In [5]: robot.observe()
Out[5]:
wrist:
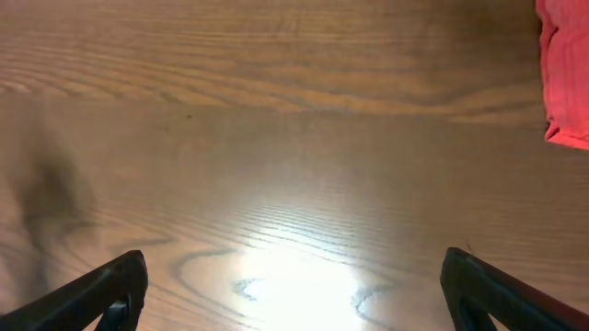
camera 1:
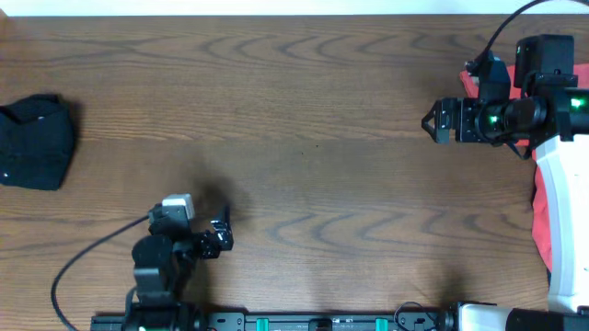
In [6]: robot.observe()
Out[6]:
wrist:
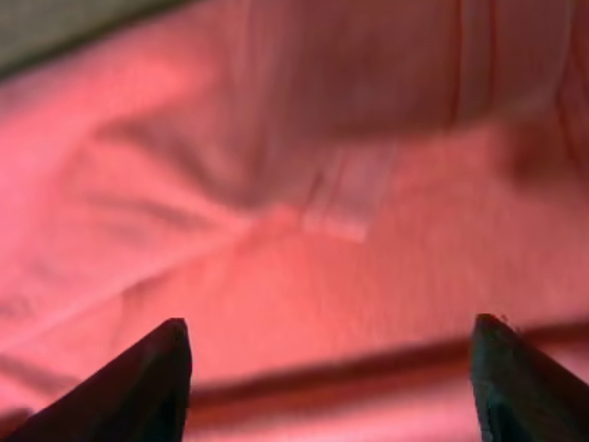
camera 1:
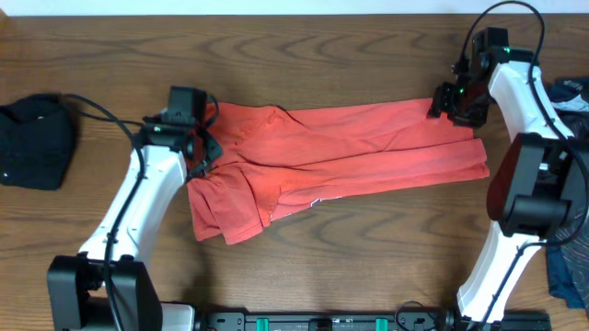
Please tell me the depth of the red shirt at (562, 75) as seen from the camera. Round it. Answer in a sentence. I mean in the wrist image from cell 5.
Seen from the camera, the red shirt at (562, 75) lies at a depth of 27 cm.
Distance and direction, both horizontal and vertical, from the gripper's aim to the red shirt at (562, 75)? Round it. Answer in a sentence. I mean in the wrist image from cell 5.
The alignment correction needed for the red shirt at (562, 75) in the gripper's frame is 25 cm right and 3 cm up.
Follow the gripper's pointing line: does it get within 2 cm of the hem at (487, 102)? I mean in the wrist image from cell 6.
no
